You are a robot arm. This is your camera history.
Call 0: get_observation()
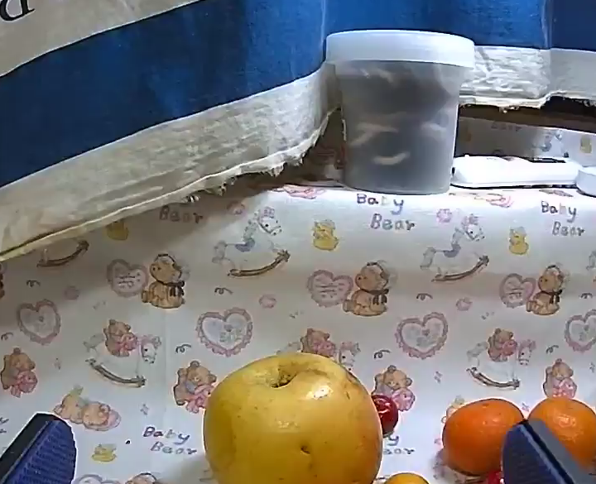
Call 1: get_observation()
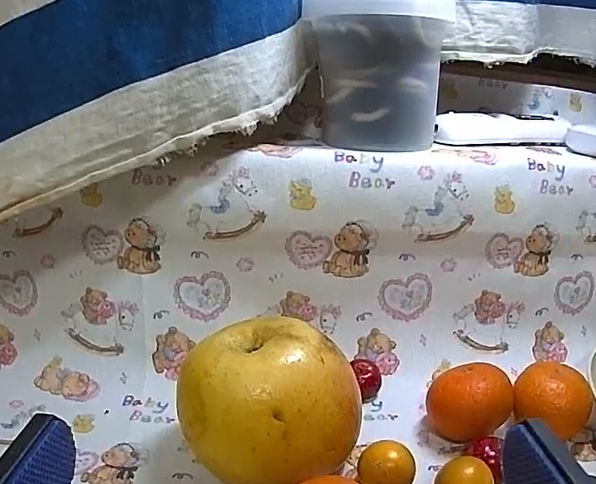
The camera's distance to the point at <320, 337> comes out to 232 mm.
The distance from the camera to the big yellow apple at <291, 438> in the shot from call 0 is 206 mm.
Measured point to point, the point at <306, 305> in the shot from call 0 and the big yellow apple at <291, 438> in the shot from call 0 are 130 mm apart.
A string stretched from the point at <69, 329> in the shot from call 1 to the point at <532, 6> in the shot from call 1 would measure 412 mm.
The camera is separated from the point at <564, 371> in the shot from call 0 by 340 mm.
